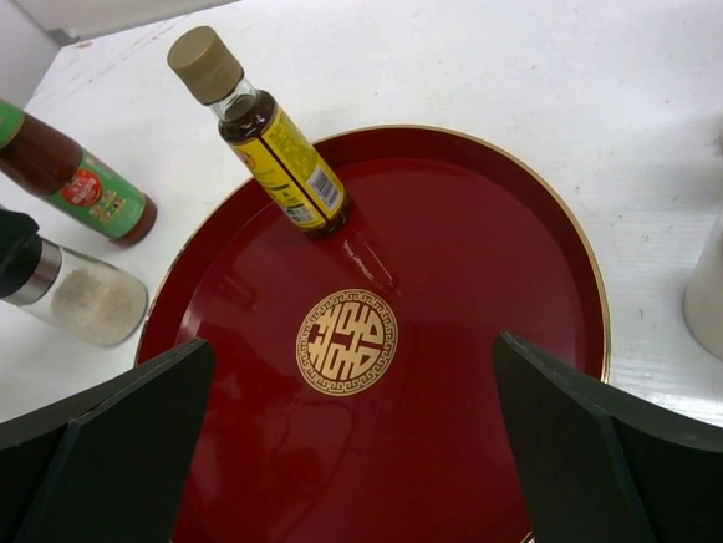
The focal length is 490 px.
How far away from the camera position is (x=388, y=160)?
36.1 centimetres

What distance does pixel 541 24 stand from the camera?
368 mm

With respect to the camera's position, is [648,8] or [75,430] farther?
[648,8]

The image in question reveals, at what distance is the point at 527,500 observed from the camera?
11.8cm

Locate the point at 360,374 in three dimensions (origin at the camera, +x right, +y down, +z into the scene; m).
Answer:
(-0.001, 0.062, 0.296)

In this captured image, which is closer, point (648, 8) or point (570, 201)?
point (570, 201)

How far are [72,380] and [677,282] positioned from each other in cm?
43.2

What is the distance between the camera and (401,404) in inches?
10.96

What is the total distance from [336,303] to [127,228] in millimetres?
216

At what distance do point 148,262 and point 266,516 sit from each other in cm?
24.2

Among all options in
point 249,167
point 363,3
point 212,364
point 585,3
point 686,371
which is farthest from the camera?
point 363,3

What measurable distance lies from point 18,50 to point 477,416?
0.82 metres

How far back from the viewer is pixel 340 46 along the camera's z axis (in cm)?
45.0

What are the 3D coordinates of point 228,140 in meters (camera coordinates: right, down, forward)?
(-0.074, -0.073, 0.275)

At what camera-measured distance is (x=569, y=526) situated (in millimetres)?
92

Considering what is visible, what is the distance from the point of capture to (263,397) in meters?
0.32

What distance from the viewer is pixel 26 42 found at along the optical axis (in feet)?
2.38

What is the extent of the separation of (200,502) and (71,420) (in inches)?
9.81

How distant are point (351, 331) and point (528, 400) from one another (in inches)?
7.95

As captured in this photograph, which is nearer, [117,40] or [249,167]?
[249,167]

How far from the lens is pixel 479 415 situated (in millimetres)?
258

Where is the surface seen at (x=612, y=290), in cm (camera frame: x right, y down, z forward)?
(13.7, 1.1, 26.3)

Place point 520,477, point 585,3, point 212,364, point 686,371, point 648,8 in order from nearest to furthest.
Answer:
point 520,477, point 212,364, point 686,371, point 648,8, point 585,3
